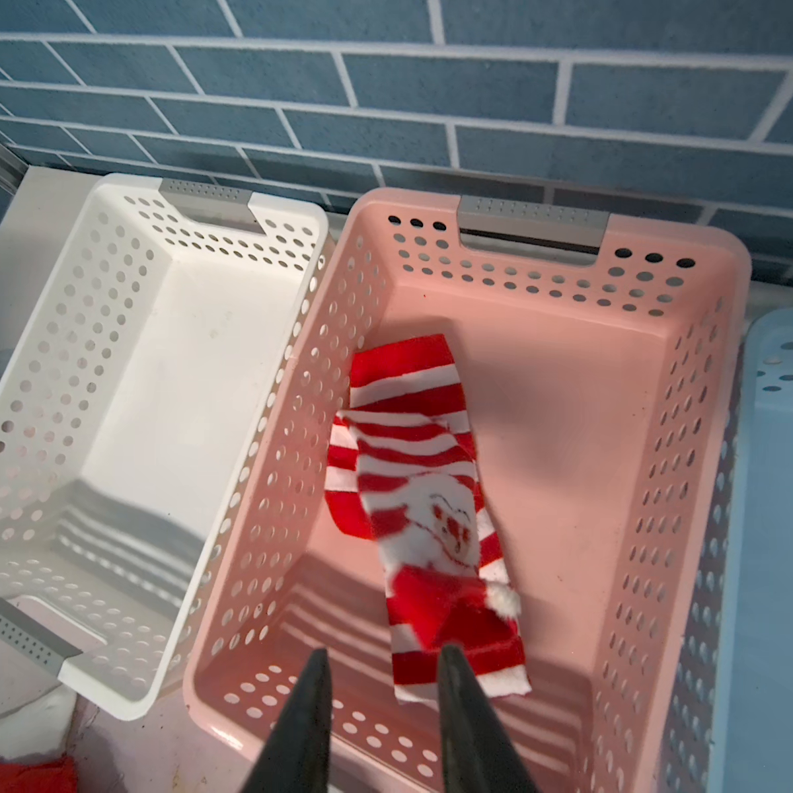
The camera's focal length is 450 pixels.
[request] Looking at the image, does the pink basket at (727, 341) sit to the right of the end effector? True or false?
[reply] True
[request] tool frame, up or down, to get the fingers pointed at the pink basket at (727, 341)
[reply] up
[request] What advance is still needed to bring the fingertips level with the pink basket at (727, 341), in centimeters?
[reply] 14.3
